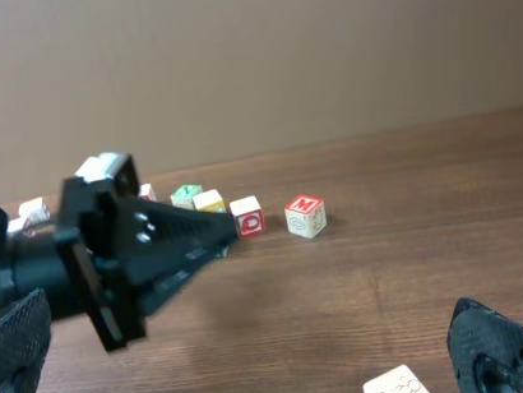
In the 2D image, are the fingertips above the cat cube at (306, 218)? no
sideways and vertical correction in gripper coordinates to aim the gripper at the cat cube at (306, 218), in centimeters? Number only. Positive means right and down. [5.6, 15.2]
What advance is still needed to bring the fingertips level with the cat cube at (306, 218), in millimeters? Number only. 289
